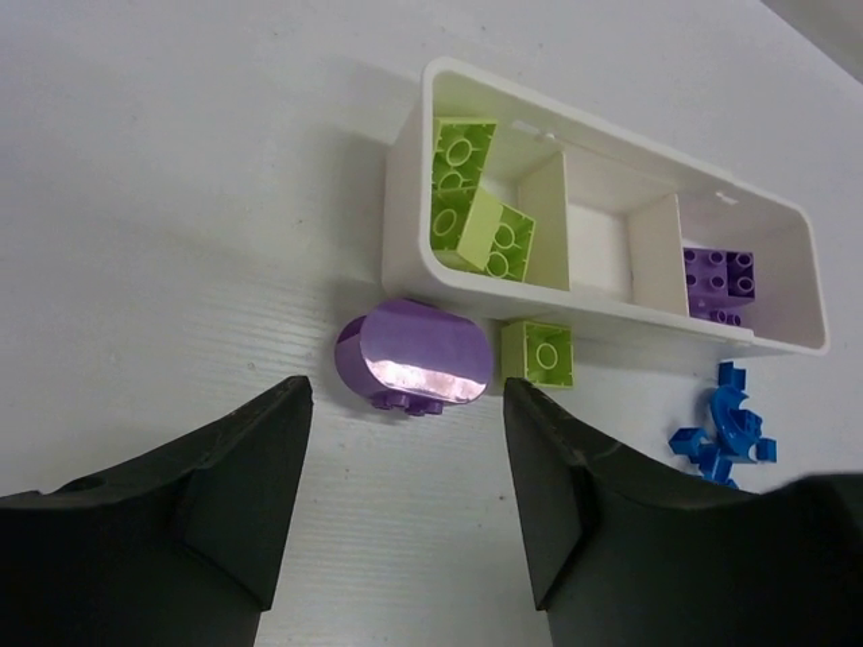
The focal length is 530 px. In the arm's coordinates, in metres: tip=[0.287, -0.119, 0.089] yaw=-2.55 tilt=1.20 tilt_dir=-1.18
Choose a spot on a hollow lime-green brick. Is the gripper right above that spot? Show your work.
Hollow lime-green brick: at (534, 349)
Going straight down, the gripper lands at: (325, 417)
Offset right in the picture: about 0.099 m
Offset up in the picture: about 0.036 m
Picture right, in the arm's axes = (cos(yaw), sin(yaw)) = (cos(-2.55), sin(-2.55)) = (-0.830, -0.558)
Picture up, in the arm's axes = (-sin(yaw), cos(yaw)) = (0.558, -0.830)
Move = offset right * picture right + offset up * picture up = 0.099 * (-0.830, -0.558) + 0.036 * (0.558, -0.830) = (-0.062, -0.085) m
New position = tip + move = (0.287, -0.119) + (-0.062, -0.085) = (0.225, -0.204) m
Distance to move = sqrt((-0.062)^2 + (-0.085)^2) = 0.105 m
Lined up (within 0.02 m)? 0.105 >= 0.02, so no
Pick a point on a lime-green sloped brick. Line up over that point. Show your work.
Lime-green sloped brick: at (465, 214)
Going straight down, the gripper lands at: (325, 417)
Offset right in the picture: about 0.044 m
Offset up in the picture: about 0.083 m
Picture right, in the arm's axes = (cos(yaw), sin(yaw)) = (cos(-2.55), sin(-2.55)) = (-0.830, -0.558)
Picture up, in the arm's axes = (-sin(yaw), cos(yaw)) = (0.558, -0.830)
Move = offset right * picture right + offset up * picture up = 0.044 * (-0.830, -0.558) + 0.083 * (0.558, -0.830) = (0.010, -0.093) m
New position = tip + move = (0.287, -0.119) + (0.010, -0.093) = (0.297, -0.212) m
Distance to move = sqrt(0.010^2 + (-0.093)^2) = 0.094 m
Lined up to begin with (within 0.02 m)? 0.094 >= 0.02, so no
